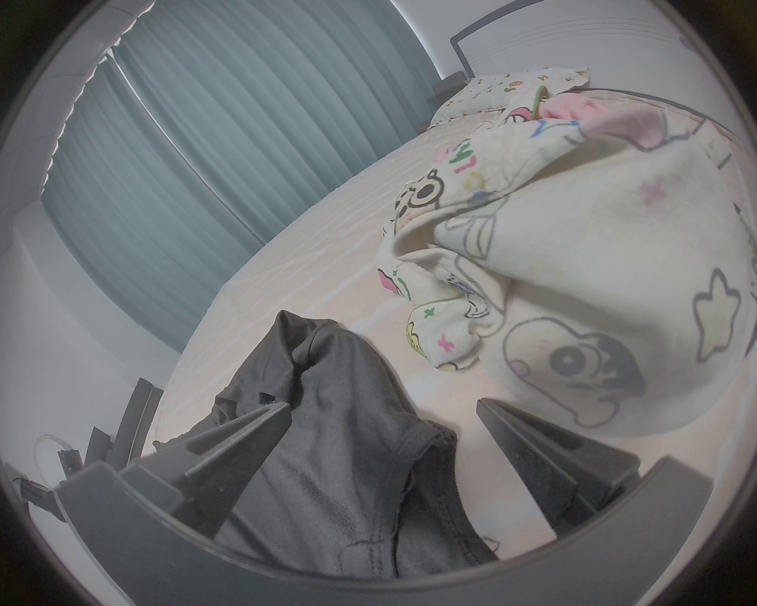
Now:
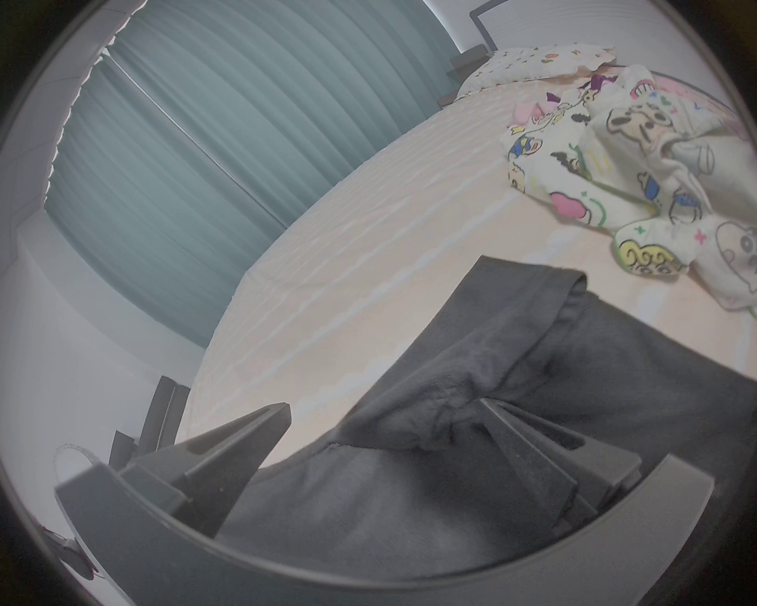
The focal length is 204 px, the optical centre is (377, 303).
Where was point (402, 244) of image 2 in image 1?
[303, 294]
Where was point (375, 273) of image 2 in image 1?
hidden
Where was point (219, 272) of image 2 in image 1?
[200, 282]
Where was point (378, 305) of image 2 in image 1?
hidden
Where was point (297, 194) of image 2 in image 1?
[276, 213]
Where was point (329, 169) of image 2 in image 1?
[307, 191]
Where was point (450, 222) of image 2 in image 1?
[334, 280]
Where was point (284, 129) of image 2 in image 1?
[266, 150]
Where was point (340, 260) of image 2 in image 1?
[271, 298]
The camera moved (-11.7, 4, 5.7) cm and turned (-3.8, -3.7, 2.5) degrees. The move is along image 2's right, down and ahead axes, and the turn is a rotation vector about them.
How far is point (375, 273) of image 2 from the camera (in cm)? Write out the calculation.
Same point in image 1: hidden, so can't triangulate
Depth by eye ≈ 22.8 cm
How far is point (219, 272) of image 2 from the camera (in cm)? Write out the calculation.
Same point in image 1: (200, 282)
Lens distortion: too large to triangulate
Depth by eye ≈ 136.9 cm
